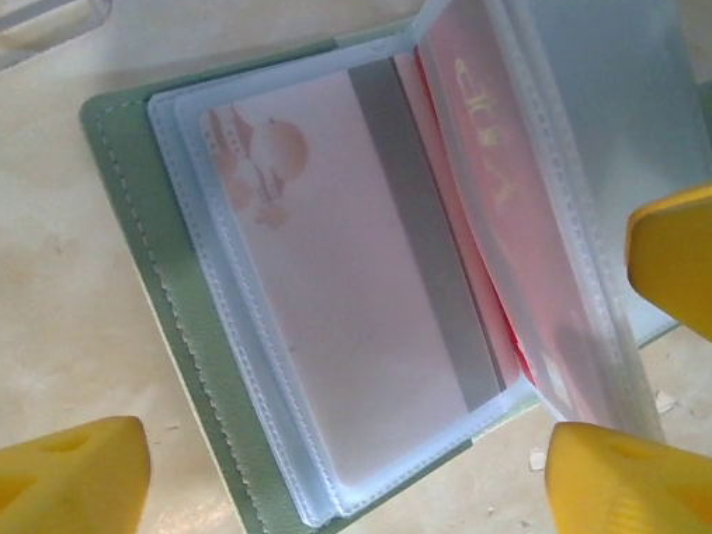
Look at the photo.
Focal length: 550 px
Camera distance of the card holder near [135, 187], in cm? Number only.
10.5
